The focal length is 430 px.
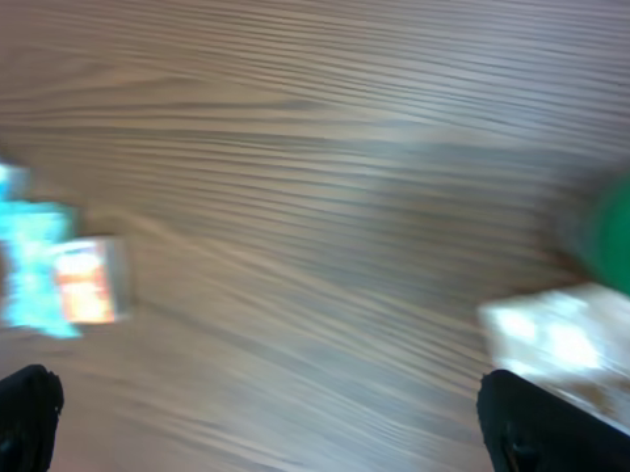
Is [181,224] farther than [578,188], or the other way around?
[181,224]

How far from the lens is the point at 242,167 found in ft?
1.051

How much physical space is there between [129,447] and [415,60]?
0.429m

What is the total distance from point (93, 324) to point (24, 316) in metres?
0.062

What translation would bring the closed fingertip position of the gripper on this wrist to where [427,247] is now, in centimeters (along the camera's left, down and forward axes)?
(-8.3, -2.7, 19.8)

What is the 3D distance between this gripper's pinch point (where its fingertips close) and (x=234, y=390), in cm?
28.8

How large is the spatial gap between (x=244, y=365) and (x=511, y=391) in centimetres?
29.2

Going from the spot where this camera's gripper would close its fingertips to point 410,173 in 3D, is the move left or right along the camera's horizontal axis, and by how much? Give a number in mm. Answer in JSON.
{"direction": "right", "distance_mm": 71}

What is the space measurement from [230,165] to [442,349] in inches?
8.00

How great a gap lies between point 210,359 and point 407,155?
232mm

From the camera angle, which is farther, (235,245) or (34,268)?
(34,268)

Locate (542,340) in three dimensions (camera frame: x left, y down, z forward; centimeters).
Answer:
(-12.9, 6.0, 25.4)

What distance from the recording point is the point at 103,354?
0.398m

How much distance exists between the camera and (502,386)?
0.090m

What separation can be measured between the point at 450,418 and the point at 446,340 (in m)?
0.059

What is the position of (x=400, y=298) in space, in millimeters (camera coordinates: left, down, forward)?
(-59, 43, 303)

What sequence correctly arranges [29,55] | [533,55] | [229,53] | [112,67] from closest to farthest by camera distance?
[533,55], [229,53], [112,67], [29,55]

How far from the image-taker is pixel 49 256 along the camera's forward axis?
0.357 metres

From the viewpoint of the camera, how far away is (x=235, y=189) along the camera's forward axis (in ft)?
1.066

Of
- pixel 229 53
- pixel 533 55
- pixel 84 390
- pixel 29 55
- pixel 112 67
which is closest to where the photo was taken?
pixel 533 55

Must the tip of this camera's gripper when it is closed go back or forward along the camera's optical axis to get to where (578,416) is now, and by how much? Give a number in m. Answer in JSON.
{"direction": "back", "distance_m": 0.022}

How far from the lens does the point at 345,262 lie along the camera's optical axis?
310 mm

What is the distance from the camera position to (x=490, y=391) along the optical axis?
0.094 m

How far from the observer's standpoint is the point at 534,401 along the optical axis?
0.262 ft

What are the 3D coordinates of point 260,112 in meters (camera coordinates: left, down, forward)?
(0.040, -0.091, 0.308)

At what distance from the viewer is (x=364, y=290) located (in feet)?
1.017

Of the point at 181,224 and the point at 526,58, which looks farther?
the point at 181,224
